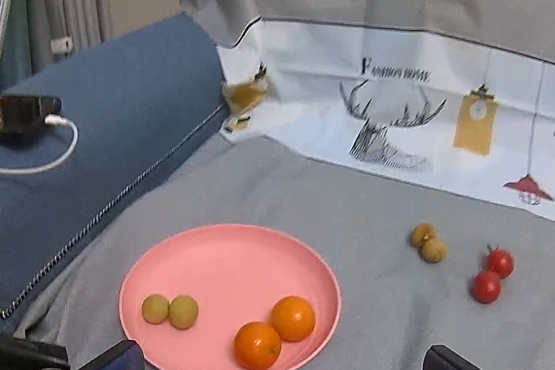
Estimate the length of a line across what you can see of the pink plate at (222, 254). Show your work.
Physical size ≈ 19.9 cm
Opposite edges: (118, 307), (340, 307)
Size in pixels = 340 − 118 = 222 px
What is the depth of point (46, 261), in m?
0.397
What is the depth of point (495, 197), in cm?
58.6
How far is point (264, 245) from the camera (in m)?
0.474
